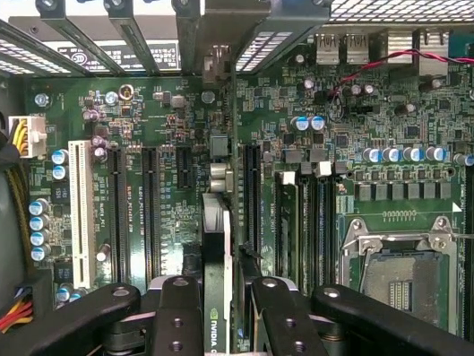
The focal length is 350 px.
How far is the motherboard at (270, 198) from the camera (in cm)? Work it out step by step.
Real size: about 27.0 cm
Endpoints: (34, 207), (466, 191)
Size in the image = sqrt((466 - 34)^2 + (207 - 191)^2) = 432 px
Depth = focal length * real size / size in the image = 350 * 27.0 / 432 = 21.9 cm
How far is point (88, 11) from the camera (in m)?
0.106
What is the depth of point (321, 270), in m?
0.221
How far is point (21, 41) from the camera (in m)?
0.131
